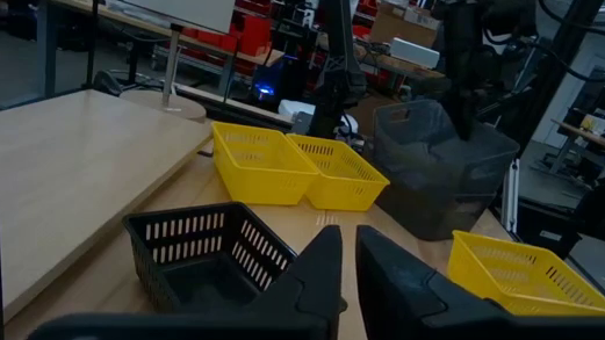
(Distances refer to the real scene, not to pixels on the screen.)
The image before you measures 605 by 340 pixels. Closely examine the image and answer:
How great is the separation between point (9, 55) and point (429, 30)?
124.73 inches

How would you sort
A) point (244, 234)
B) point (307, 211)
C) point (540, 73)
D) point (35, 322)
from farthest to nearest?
point (540, 73) → point (307, 211) → point (244, 234) → point (35, 322)

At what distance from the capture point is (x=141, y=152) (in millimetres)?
461

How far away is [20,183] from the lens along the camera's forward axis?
13.29 inches

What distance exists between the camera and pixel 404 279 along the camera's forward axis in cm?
7.1

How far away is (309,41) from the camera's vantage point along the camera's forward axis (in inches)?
102.55

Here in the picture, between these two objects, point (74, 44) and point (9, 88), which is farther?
point (74, 44)

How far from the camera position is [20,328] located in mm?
262

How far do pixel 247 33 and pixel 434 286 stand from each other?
219.8 centimetres

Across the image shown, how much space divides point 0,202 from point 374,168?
44.3cm

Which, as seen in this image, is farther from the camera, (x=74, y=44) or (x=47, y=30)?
(x=74, y=44)

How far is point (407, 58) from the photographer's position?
2.046m

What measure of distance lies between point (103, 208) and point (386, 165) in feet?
1.342

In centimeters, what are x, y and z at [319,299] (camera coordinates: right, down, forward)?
(0.3, 2.2, 6.3)

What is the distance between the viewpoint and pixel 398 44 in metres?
2.014

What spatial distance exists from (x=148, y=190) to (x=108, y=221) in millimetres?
73

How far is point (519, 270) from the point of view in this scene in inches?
18.75

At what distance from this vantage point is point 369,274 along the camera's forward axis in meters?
0.087

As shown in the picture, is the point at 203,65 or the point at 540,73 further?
the point at 203,65

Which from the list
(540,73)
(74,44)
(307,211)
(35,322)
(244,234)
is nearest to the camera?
(35,322)

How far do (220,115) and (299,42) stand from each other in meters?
2.054

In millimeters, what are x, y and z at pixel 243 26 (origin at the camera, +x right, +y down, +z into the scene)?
(-326, -796, 2112)

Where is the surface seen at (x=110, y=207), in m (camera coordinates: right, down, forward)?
(-0.173, 0.034, 0.345)
